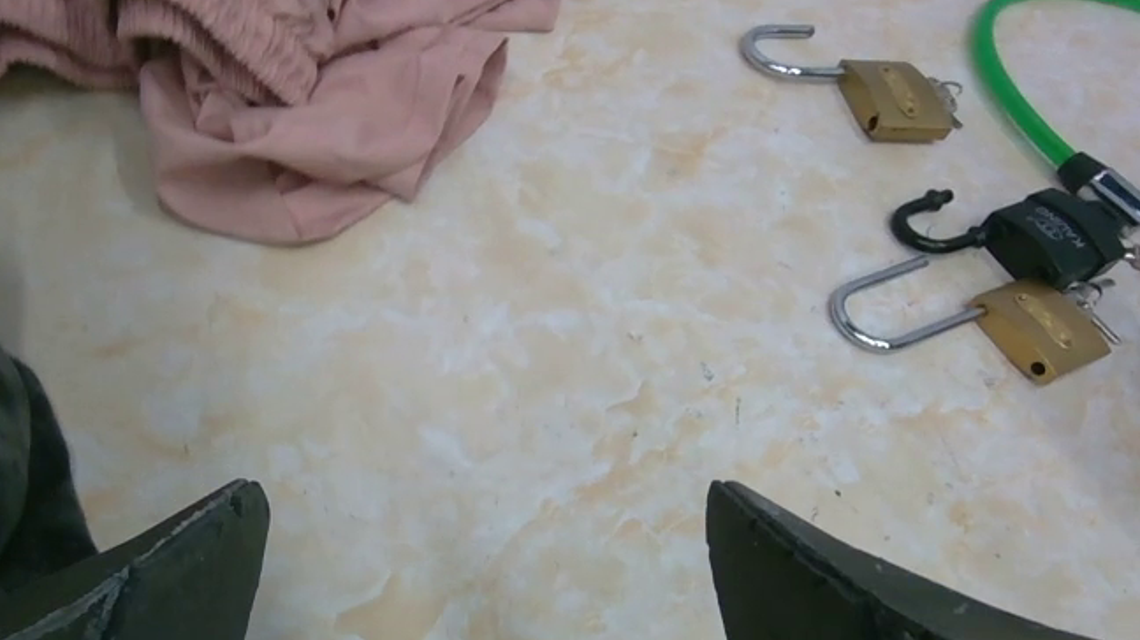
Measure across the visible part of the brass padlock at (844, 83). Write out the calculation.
Physical span ≈ 14.3 cm
Endpoints: (742, 44), (957, 127)
Span in pixels = √((957 − 742)² + (127 − 44)²) = 230 px
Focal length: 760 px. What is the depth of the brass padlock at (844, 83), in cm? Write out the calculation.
Depth = focal length × physical span / span in pixels = 760 × 14.3 / 230 = 47.3 cm
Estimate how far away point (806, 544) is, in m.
0.107
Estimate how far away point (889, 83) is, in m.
0.475
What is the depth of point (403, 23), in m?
0.419
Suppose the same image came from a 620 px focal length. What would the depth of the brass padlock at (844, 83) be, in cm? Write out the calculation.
Depth = focal length × physical span / span in pixels = 620 × 14.3 / 230 = 38.5 cm
